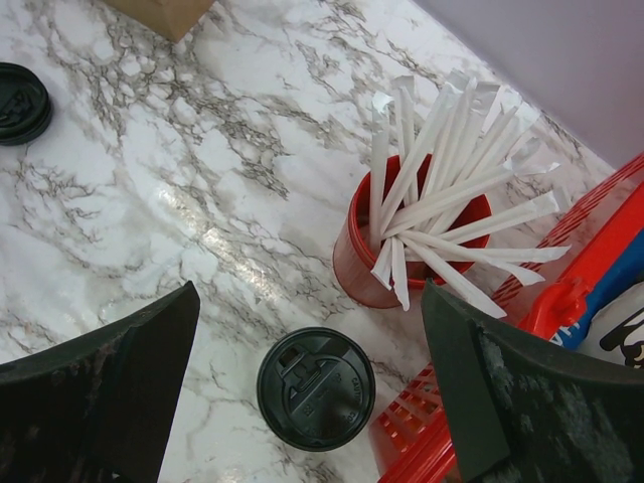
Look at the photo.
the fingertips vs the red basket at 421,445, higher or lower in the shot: higher
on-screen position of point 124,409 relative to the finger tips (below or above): below
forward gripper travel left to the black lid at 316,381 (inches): 1.1
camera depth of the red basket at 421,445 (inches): 7.2
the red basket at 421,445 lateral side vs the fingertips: right
